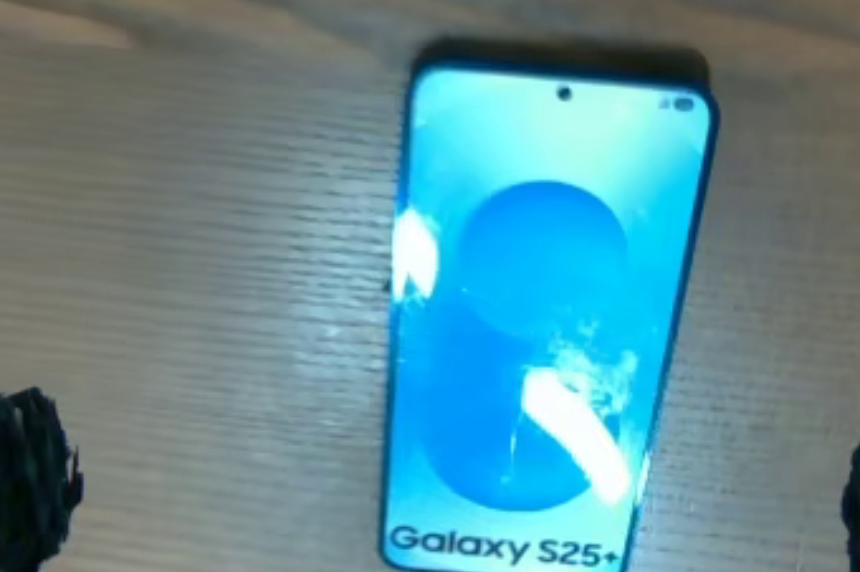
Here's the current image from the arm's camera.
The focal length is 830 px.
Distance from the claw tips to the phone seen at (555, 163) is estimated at one hundred eighteen millimetres.
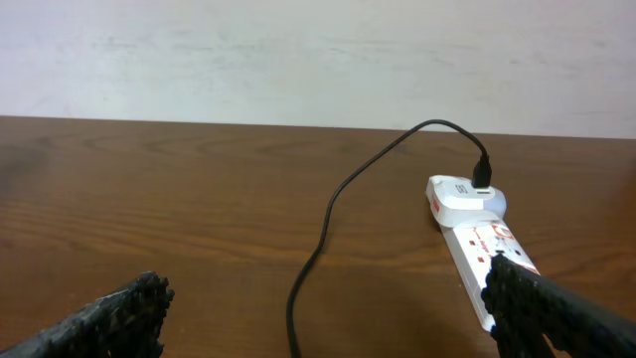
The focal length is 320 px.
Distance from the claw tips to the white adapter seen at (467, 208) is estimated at two hundred seventy-four millimetres.
